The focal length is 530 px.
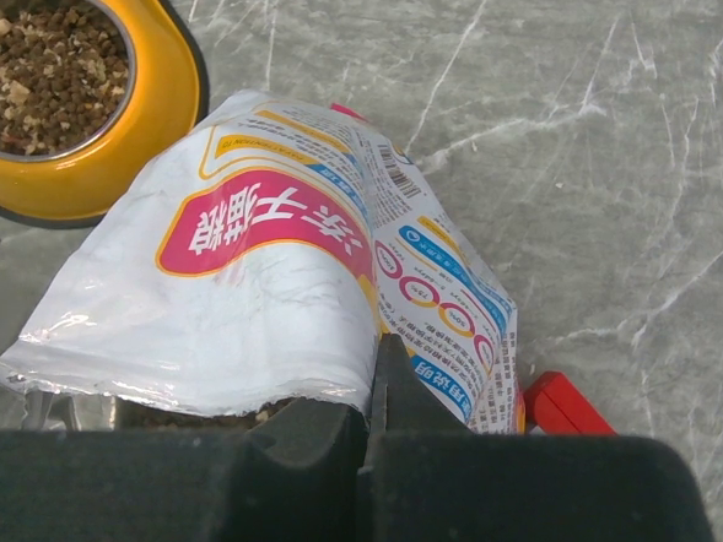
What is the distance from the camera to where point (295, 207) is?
157mm

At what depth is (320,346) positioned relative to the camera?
0.405ft

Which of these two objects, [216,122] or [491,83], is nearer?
[216,122]

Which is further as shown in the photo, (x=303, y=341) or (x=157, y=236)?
(x=157, y=236)

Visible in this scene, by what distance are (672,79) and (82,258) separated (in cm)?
48.2

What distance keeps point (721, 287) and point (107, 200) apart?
0.498 meters

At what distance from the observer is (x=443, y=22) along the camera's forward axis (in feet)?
1.503

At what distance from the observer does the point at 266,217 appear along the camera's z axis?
0.157m

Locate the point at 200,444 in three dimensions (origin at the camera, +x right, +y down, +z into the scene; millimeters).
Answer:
(-10, 11, 34)

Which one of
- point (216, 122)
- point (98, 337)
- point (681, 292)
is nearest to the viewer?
point (98, 337)

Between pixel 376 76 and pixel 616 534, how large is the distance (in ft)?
1.505

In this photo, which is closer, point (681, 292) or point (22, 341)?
point (22, 341)

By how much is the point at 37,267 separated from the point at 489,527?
476mm

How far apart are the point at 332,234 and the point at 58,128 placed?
0.364 m

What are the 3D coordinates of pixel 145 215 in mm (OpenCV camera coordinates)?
(-72, -19, 183)

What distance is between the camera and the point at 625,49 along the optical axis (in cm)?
45.2

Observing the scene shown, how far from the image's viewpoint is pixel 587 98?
44.6 centimetres

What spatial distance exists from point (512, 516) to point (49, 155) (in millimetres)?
444

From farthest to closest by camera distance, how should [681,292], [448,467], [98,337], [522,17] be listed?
[522,17] → [681,292] → [98,337] → [448,467]

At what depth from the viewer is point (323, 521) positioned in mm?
53

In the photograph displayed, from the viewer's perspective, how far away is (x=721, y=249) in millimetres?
424

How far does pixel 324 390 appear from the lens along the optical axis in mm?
111

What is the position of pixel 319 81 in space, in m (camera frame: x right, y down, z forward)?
(-0.034, -0.159, 0.451)
